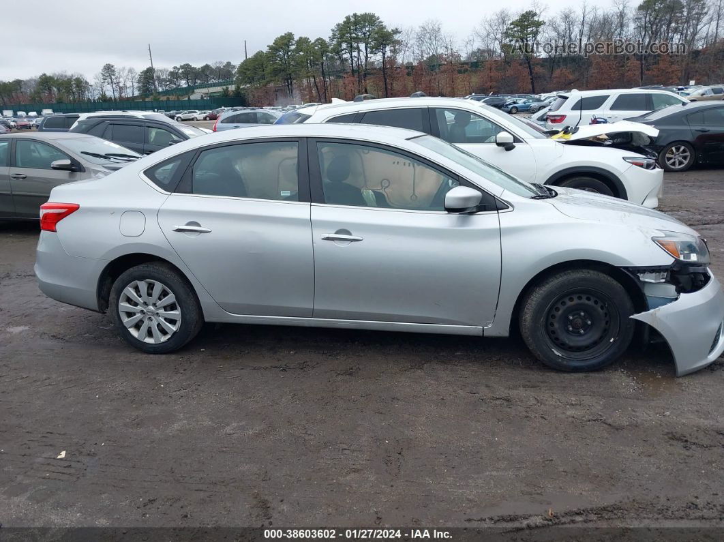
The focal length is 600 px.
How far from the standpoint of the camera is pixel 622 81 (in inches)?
2687

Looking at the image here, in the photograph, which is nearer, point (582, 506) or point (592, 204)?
point (582, 506)

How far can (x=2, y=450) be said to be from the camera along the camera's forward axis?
3.50 meters

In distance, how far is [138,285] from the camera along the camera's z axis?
4629 millimetres

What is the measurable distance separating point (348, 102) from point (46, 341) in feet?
17.9

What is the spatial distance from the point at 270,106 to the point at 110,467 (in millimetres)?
76907

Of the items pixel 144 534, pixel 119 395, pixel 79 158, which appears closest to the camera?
pixel 144 534

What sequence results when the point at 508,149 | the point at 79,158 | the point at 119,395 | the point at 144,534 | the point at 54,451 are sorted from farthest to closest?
the point at 79,158
the point at 508,149
the point at 119,395
the point at 54,451
the point at 144,534

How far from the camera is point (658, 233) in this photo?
4.12 meters

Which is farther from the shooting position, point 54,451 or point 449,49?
point 449,49

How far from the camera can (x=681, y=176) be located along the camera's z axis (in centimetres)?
1311

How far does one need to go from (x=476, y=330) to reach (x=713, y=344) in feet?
5.18

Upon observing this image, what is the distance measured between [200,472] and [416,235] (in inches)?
80.8

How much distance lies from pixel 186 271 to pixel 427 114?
438 centimetres

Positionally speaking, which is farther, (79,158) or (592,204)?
(79,158)

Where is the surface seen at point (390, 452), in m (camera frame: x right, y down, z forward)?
(0.16, 1.01, 3.36)

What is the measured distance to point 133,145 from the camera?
12.4m

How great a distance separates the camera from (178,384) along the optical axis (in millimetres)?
4258

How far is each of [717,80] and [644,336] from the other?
76.8 metres

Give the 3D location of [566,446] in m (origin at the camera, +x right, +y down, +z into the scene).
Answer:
(1.13, 0.98, 3.36)

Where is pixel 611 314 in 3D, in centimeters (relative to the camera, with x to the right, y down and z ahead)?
(169, 30, 410)

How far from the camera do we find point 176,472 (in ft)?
10.6

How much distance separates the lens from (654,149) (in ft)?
43.7
